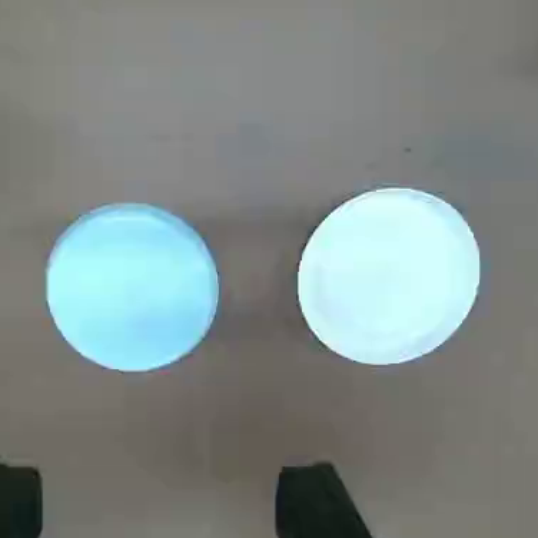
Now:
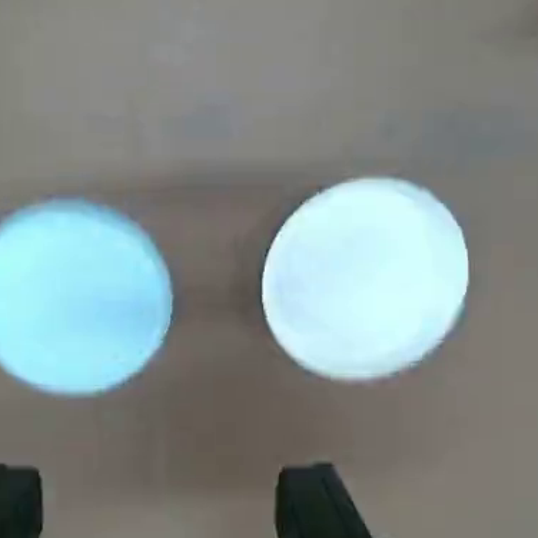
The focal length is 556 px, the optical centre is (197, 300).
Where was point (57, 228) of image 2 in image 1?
[124, 227]
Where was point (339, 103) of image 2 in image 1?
[367, 125]
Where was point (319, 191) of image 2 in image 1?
[348, 200]
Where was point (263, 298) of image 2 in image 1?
[298, 293]
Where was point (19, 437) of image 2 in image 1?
[78, 413]
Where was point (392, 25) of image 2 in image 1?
[413, 59]
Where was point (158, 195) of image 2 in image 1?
[209, 201]
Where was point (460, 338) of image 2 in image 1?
[474, 335]
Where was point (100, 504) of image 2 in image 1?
[147, 478]
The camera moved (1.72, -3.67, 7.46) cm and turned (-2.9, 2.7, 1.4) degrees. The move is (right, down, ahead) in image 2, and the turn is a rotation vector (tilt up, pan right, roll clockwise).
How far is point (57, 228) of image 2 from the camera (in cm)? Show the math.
Same point in image 1: (124, 227)
Lens distortion: small
Without the rotation = (124, 227) rotated by (2.9, -2.7, -1.4) degrees = (94, 200)
Parallax in x = 94 - 57 = 37 px
Pixels from centre = 94 - 197 = -103 px
Depth = (focal length · move right - pixels from centre · move ahead) / parallax = (556 · 1.72 - (-103) · 7.46) / 37 = (956.32 - (-768.38)) / 37 = 1724.7 / 37 = 46.6 cm
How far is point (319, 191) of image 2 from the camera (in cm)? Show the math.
Same point in image 1: (348, 200)
Lens distortion: small
Without the rotation = (348, 200) rotated by (2.9, -2.7, -1.4) degrees = (319, 169)
Parallax in y = 169 - 191 = -22 px
Pixels from centre = 169 - 300 = -131 px
Depth = (focal length · move down - pixels from centre · move ahead) / parallax = (556 · (-3.67) - (-131) · 7.46) / (-22) = (-2040.52 - (-977.26)) / (-22) = -1063.26 / (-22) = 48.3 cm
